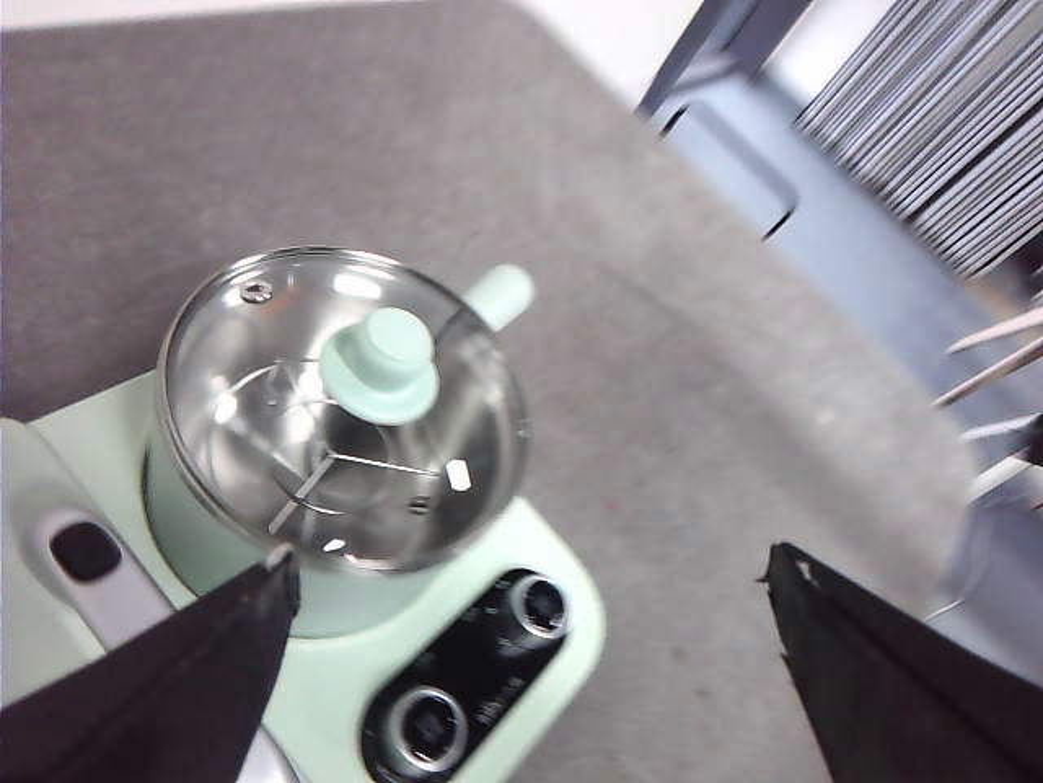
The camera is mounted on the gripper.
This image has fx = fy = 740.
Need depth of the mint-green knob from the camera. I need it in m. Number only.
0.284
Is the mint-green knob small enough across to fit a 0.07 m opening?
Yes
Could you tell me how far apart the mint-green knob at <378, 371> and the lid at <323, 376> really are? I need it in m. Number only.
0.023
